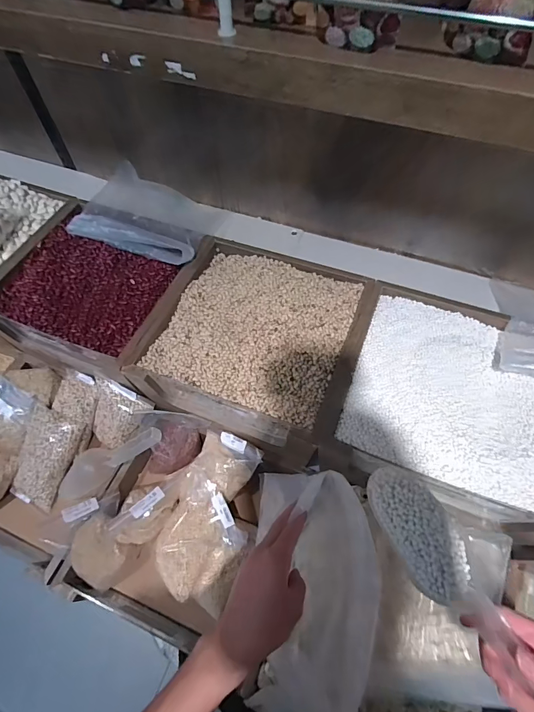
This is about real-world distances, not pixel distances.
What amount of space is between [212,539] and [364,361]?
402 millimetres

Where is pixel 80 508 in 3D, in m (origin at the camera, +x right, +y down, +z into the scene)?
(-0.318, 0.262, 0.635)

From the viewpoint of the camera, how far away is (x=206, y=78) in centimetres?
39.4

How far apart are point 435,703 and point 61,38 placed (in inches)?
38.27

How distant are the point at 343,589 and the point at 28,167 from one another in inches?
46.54

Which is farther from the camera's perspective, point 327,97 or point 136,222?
point 136,222

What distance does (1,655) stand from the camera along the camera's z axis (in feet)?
5.306

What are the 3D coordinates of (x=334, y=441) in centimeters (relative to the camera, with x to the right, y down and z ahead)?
(10.1, 12.6, 55.1)

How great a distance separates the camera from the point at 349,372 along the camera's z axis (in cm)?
60.1

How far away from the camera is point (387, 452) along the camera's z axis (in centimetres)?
54.3

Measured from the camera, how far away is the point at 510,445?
1.854ft

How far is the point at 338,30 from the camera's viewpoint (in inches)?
13.57

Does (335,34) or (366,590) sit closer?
(335,34)

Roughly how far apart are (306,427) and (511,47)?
18.57 inches

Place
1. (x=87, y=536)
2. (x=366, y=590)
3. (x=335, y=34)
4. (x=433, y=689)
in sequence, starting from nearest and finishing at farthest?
(x=335, y=34) < (x=366, y=590) < (x=433, y=689) < (x=87, y=536)

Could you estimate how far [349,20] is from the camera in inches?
13.19

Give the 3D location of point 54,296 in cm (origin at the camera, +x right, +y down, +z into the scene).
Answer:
(-41.1, -11.6, 72.0)

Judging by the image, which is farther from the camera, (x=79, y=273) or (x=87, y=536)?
(x=79, y=273)

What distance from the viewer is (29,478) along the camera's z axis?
0.717m

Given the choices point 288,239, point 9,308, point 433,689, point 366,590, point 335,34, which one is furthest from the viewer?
point 288,239

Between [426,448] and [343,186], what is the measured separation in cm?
51.0

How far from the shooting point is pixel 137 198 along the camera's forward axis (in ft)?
2.748

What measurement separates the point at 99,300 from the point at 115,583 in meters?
0.510
